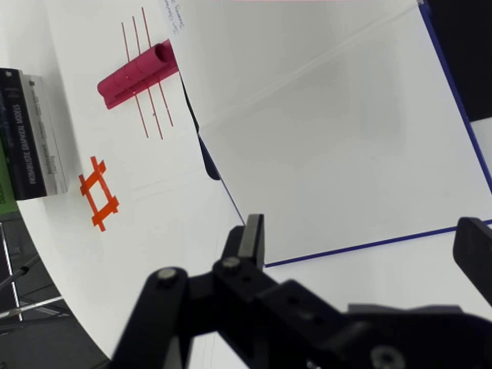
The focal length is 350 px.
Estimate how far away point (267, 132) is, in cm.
35.7
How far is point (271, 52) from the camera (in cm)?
33.2
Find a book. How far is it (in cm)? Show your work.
Position in the image: (15, 129)
Opposite edges: (2, 68), (31, 197)
Size in pixels = √((31 − 2)² + (197 − 68)²) = 132 px
Physical size ≈ 23.7 cm
Depth = focal length × physical size ÷ size in pixels = 350 × 23.7 ÷ 132 = 62.8 cm
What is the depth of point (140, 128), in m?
0.535
